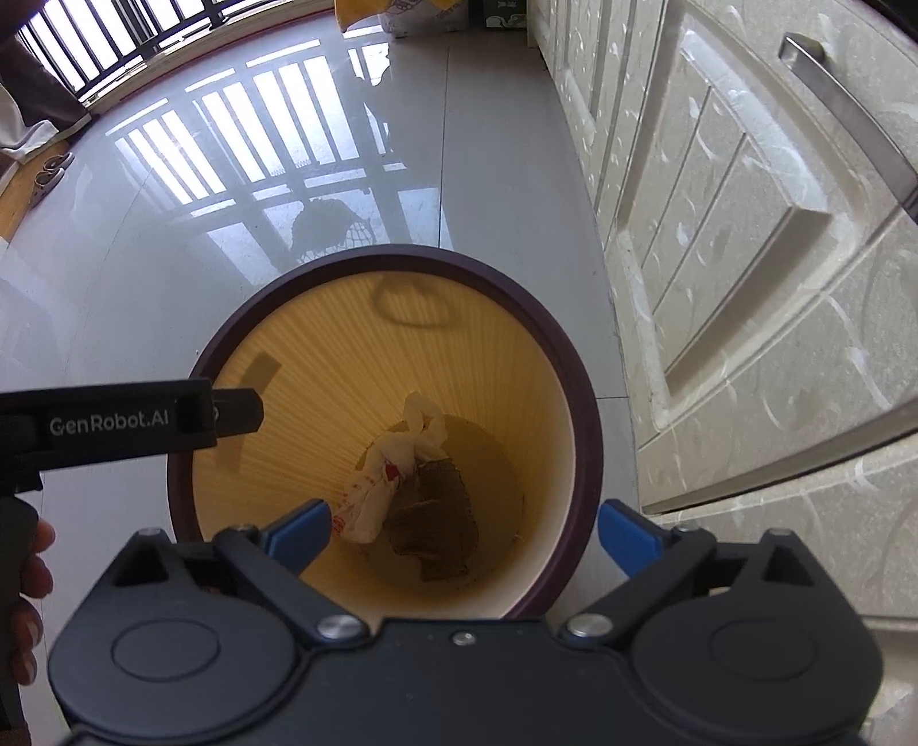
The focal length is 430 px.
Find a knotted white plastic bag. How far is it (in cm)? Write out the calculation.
Location: (393, 457)
Opposite edges: (342, 538), (440, 409)
Size in pixels = sqrt((440 - 342)^2 + (538 - 409)^2) = 162 px
Physical size ≈ 16.5 cm
Depth = focal length * physical size / size in pixels = 430 * 16.5 / 162 = 43.8 cm
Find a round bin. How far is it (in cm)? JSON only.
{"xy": [355, 330], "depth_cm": 30.6}
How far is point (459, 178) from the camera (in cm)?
61.9
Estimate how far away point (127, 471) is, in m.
0.494
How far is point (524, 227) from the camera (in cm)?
57.1
